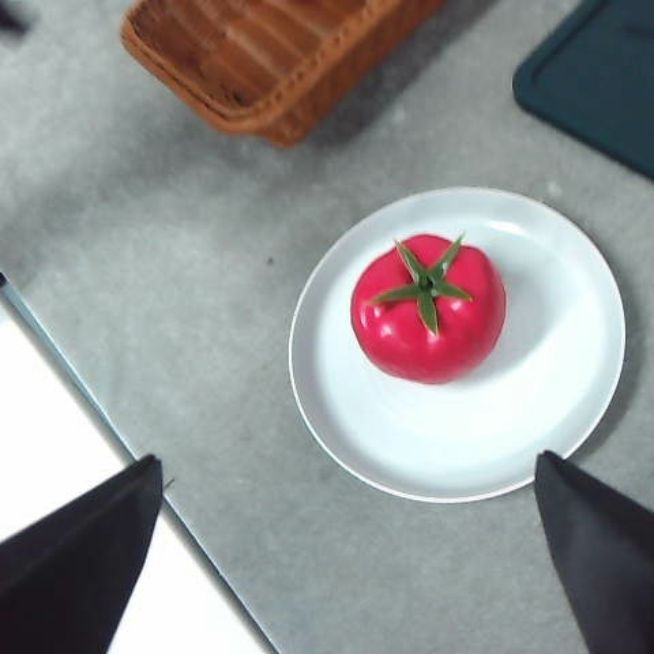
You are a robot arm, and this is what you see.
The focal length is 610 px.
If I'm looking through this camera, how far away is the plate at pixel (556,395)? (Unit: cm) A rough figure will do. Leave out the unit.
32
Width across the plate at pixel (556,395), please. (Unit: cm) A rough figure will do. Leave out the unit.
19
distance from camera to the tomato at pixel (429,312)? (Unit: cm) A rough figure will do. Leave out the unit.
30
